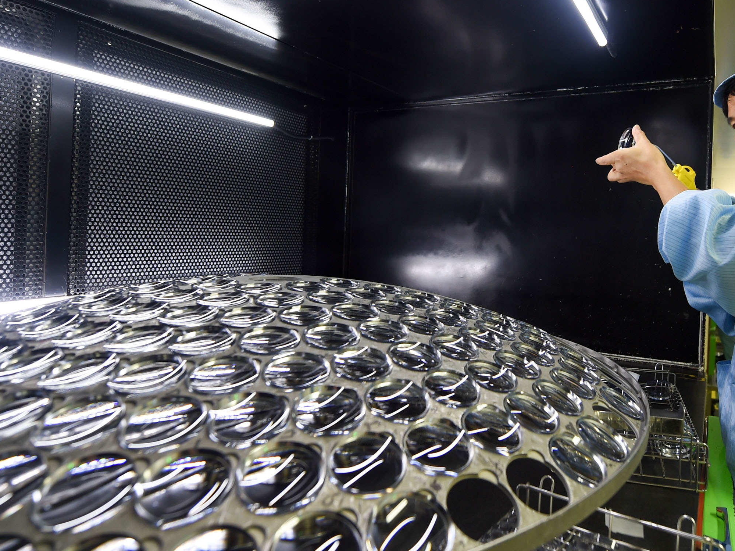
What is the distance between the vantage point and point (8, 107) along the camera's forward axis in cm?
131

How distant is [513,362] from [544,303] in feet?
4.43

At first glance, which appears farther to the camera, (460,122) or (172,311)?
(460,122)

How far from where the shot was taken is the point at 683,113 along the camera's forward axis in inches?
73.4

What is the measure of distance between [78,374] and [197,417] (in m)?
0.17

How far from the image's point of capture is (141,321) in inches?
31.9

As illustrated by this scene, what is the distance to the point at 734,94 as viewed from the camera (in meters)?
1.43

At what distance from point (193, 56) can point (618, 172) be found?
137 cm

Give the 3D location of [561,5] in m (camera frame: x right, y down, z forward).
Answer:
(0.48, -0.67, 1.29)

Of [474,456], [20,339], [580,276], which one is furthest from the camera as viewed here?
[580,276]

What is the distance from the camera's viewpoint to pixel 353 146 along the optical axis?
8.08 feet

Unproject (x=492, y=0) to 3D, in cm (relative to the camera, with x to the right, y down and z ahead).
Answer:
(31, -68, 130)

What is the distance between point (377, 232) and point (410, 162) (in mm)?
349

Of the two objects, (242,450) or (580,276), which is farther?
(580,276)

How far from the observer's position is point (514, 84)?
79.6 inches

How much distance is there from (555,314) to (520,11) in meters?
1.18

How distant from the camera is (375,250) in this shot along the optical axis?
2.43m

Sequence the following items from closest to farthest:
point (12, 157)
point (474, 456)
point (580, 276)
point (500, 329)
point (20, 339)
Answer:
point (474, 456)
point (20, 339)
point (500, 329)
point (12, 157)
point (580, 276)

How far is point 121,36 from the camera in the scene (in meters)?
1.54

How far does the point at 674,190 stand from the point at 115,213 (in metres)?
1.52

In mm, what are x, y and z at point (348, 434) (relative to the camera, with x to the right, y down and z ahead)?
(-20, 177, 567)

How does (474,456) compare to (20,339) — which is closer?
(474,456)

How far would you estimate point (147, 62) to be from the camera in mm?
1628
